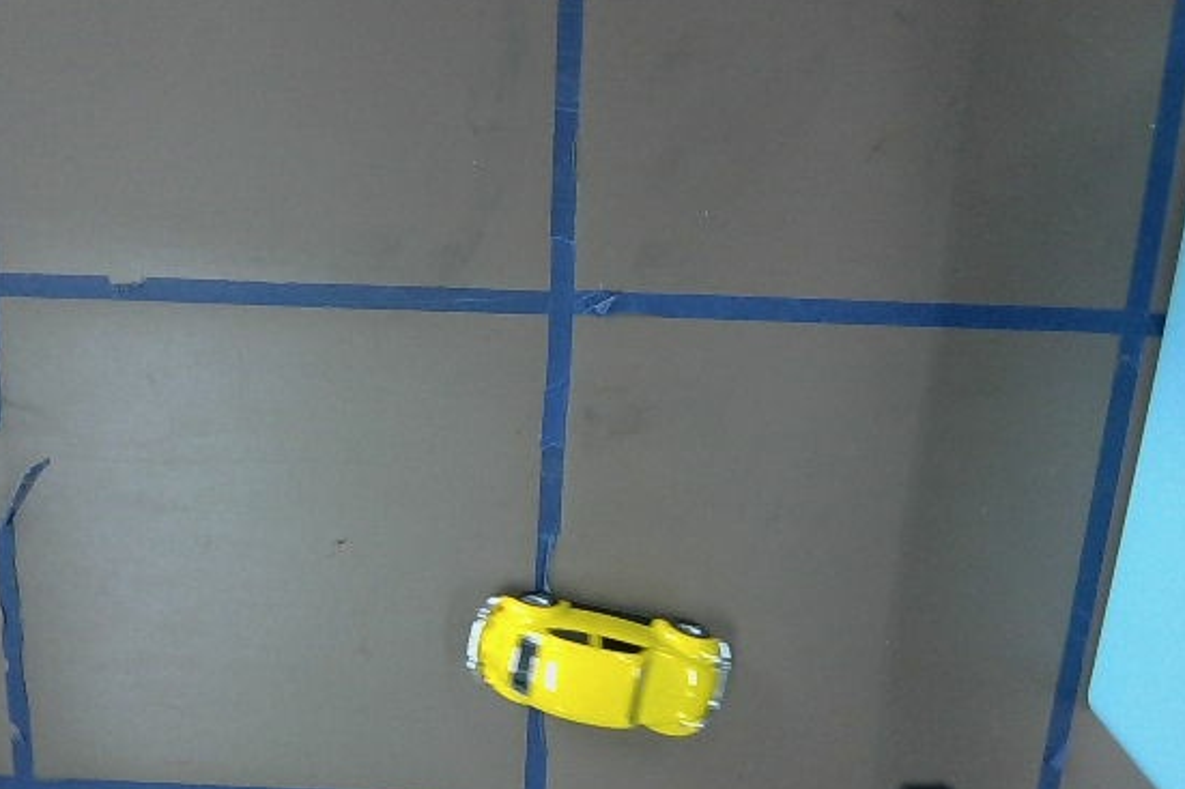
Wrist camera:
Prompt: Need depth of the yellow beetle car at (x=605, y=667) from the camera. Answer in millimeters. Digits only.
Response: 426

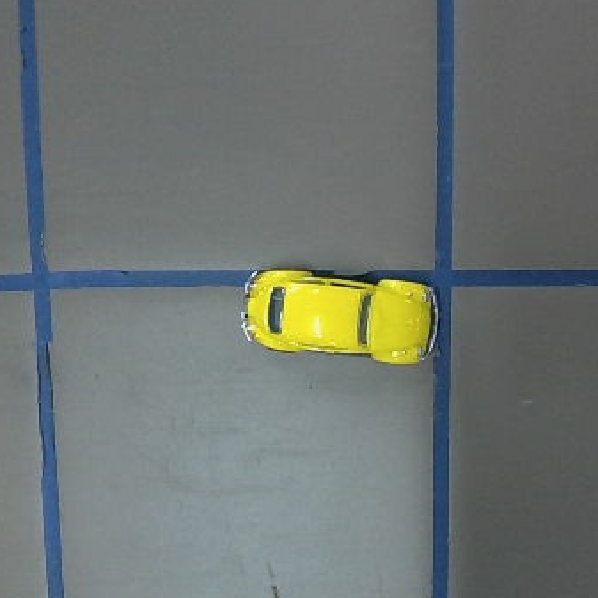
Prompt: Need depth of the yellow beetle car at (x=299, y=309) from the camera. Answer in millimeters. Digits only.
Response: 458

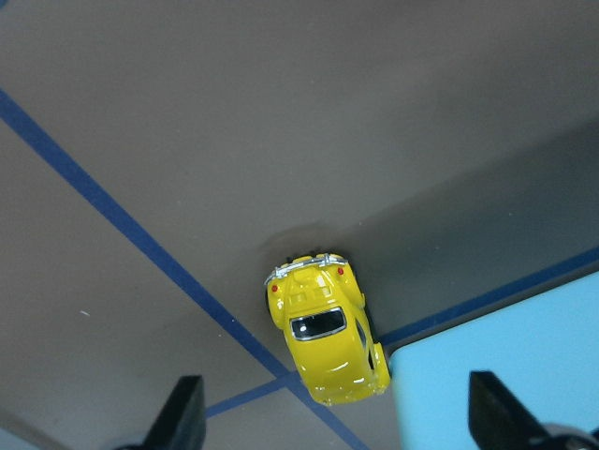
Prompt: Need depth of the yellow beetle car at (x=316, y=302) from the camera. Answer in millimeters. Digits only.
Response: 202

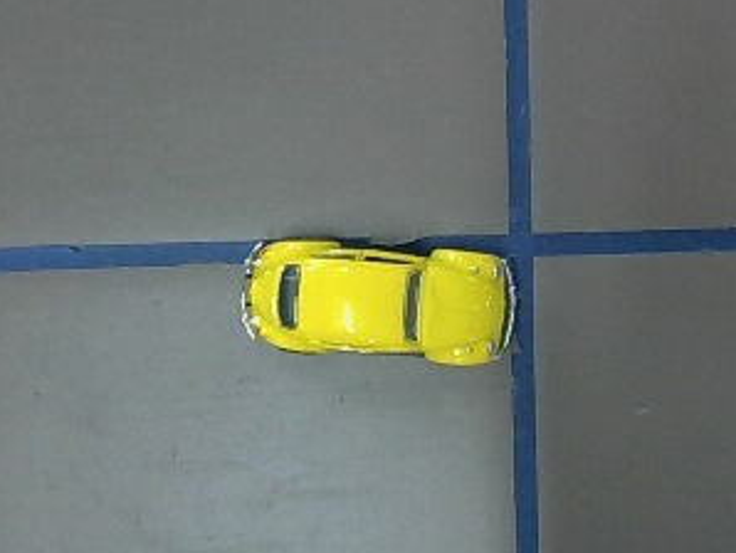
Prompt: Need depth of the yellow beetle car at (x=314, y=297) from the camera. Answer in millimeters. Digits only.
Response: 458

